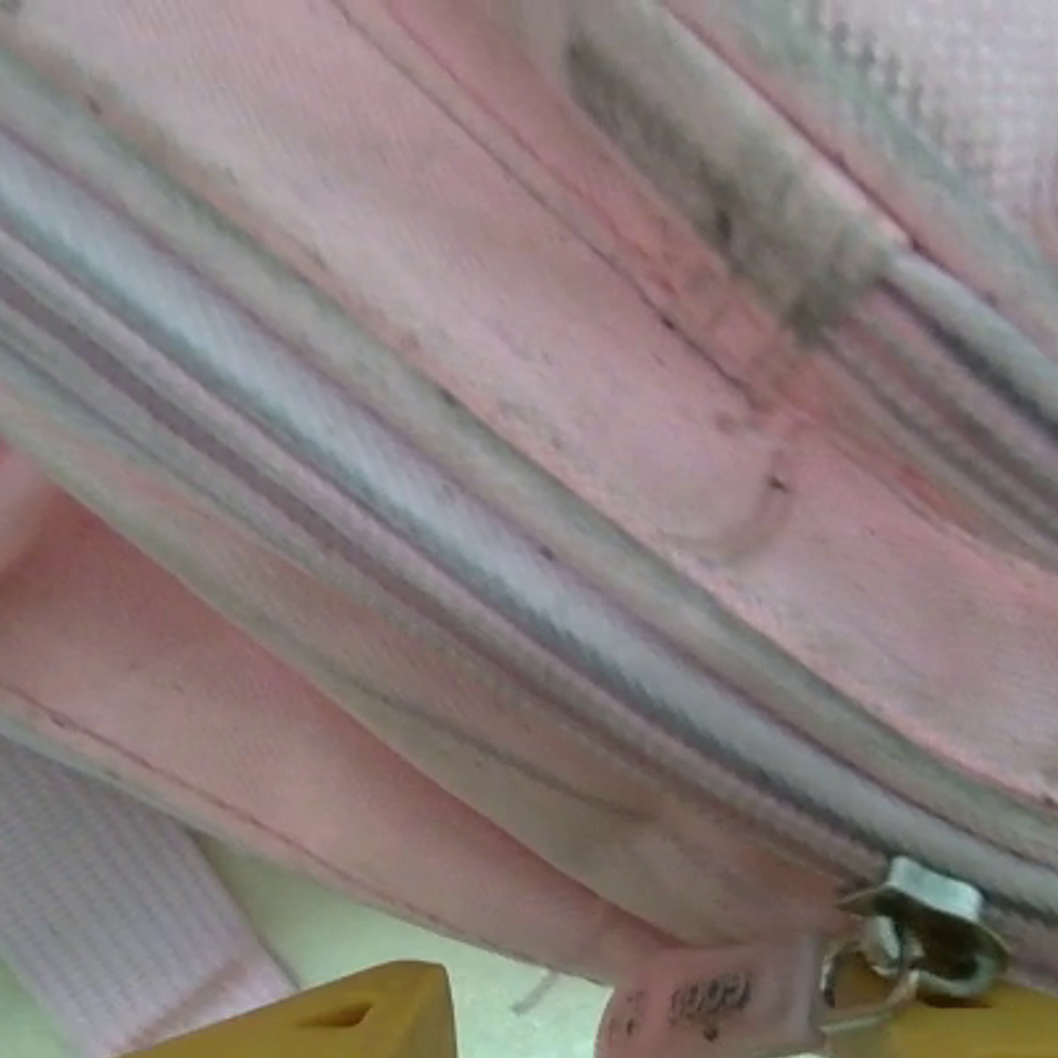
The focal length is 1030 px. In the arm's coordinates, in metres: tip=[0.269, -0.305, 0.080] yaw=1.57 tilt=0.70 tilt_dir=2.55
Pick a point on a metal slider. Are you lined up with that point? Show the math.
Metal slider: pixel (920, 933)
Spot straight below the gripper: (633, 996)
Error right in the image: about 0.013 m
Error up in the image: about 0.009 m
Image right, in the arm's axes = (cos(yaw), sin(yaw)) = (cos(1.57), sin(1.57)) = (0.001, 1.000)
Image up, in the arm's axes = (-sin(yaw), cos(yaw)) = (-1.000, 0.001)
Move = error right * image right + error up * image up = 0.013 * (0.001, 1.000) + 0.009 * (-1.000, 0.001) = (-0.009, 0.013) m
Target = tip + move = (0.269, -0.305) + (-0.009, 0.013) = (0.260, -0.292) m
Length of the move = sqrt((-0.009)^2 + 0.013^2) = 0.016 m
Lined up (within 0.02 m)? 0.016 < 0.02, so yes
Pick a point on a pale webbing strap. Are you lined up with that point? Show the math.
Pale webbing strap: pixel (85, 880)
Spot straight below the gripper: (633, 996)
Error right in the image: about -0.049 m
Error up in the image: about 0.005 m
Image right, in the arm's axes = (cos(yaw), sin(yaw)) = (cos(1.57), sin(1.57)) = (0.001, 1.000)
Image up, in the arm's axes = (-sin(yaw), cos(yaw)) = (-1.000, 0.001)
Move = error right * image right + error up * image up = -0.049 * (0.001, 1.000) + 0.005 * (-1.000, 0.001) = (-0.005, -0.049) m
Target = tip + move = (0.269, -0.305) + (-0.005, -0.049) = (0.264, -0.354) m
Length of the move = sqrt((-0.005)^2 + (-0.049)^2) = 0.049 m
Lined up (within 0.02 m)? 0.049 >= 0.02, so no
